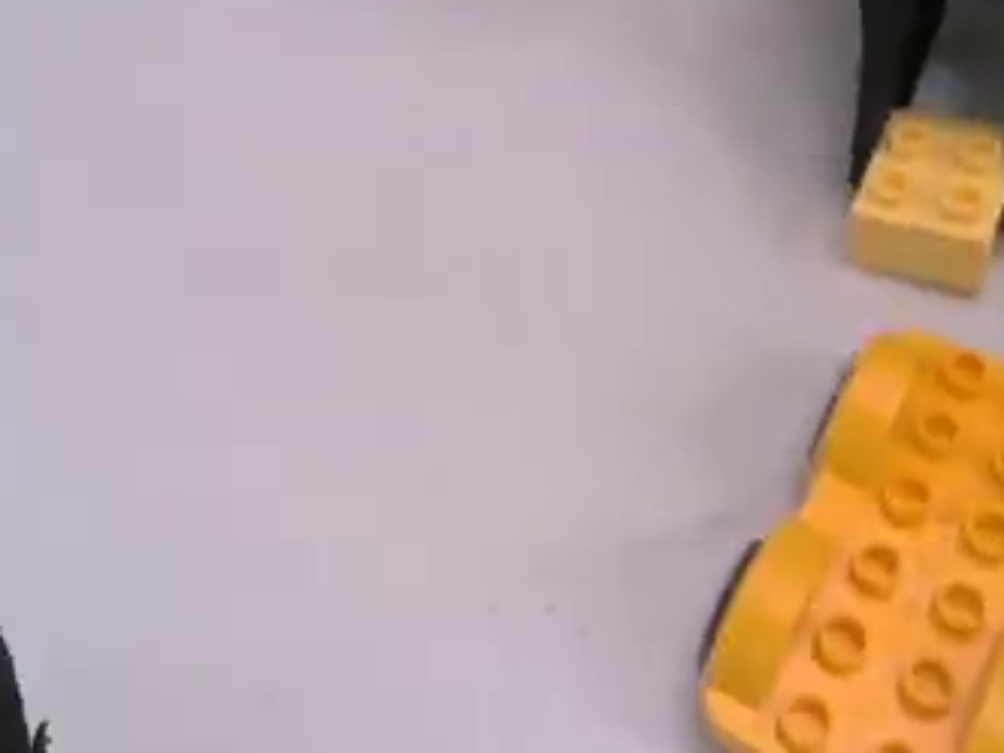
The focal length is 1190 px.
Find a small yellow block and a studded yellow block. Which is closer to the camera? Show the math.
Small yellow block: pixel (923, 213), depth ~ 27.2 cm
Studded yellow block: pixel (884, 657), depth ~ 20.6 cm
Comparison: 20.6 < 27.2
Answer: studded yellow block
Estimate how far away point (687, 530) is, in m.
0.247
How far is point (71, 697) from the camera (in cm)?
23.1
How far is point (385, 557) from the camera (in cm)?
24.7
